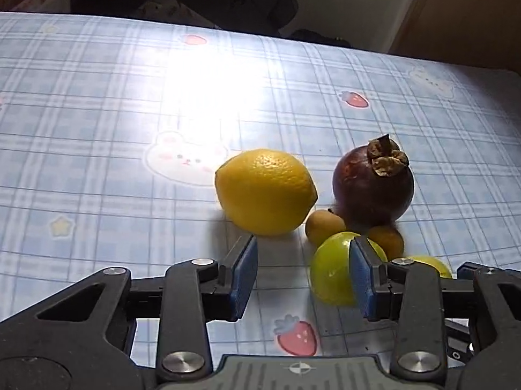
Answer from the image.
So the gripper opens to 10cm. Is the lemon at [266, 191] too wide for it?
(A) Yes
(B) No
B
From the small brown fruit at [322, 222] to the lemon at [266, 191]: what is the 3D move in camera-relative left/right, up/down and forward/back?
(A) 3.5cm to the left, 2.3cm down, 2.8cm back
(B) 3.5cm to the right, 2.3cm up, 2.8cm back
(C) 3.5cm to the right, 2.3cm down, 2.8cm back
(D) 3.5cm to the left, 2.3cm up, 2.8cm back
D
